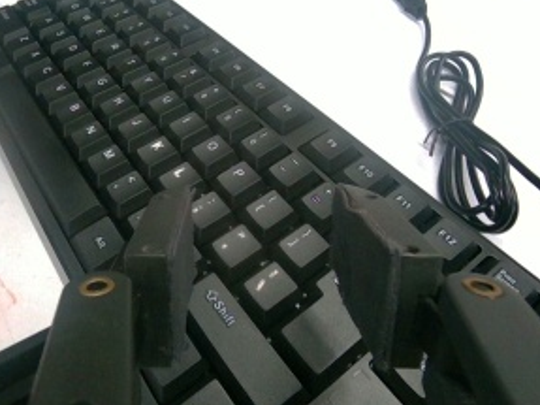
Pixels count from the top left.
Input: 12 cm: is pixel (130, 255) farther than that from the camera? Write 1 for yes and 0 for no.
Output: 0
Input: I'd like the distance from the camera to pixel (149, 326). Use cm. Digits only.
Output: 7.5
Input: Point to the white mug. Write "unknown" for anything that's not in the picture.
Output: unknown
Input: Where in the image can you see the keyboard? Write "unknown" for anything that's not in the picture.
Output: (111, 112)
